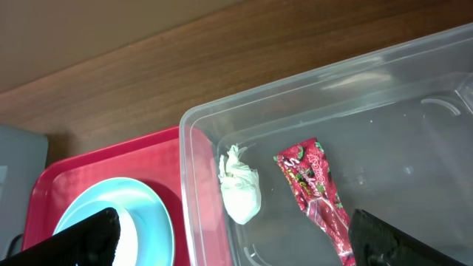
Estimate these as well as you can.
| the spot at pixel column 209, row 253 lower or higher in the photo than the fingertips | lower |
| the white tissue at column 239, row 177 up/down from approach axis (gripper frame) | 9 centimetres down |
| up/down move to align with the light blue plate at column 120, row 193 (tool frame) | 15 centimetres down |
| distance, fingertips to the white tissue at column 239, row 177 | 18 centimetres |
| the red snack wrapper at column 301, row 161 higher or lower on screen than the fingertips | higher |
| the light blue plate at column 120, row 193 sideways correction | 16 centimetres to the left |
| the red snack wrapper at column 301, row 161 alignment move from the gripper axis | 8 centimetres to the right / 8 centimetres down |
